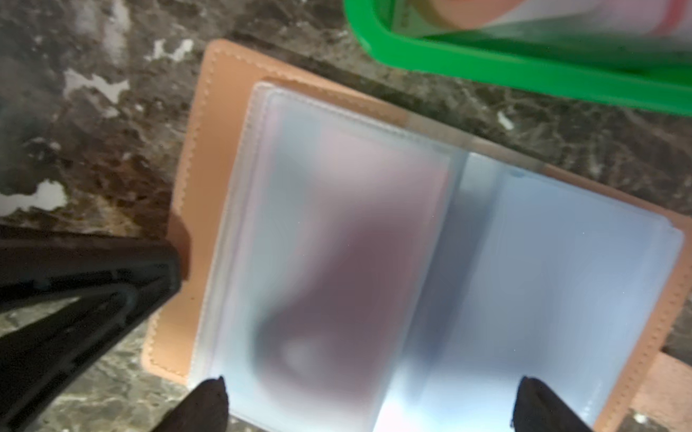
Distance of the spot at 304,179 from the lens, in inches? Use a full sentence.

Relative to the camera, the spot at 304,179 sits at a depth of 4.2 inches.

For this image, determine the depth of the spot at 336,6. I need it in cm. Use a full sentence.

The spot at 336,6 sits 9.9 centimetres from the camera.

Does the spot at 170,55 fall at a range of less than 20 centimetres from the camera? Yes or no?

Yes

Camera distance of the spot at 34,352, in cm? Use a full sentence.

The spot at 34,352 is at a depth of 9.1 centimetres.

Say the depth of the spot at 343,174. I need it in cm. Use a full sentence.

The distance from the camera to the spot at 343,174 is 10.5 centimetres.

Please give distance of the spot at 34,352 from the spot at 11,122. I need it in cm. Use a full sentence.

A string stretched from the spot at 34,352 to the spot at 11,122 would measure 6.7 centimetres.

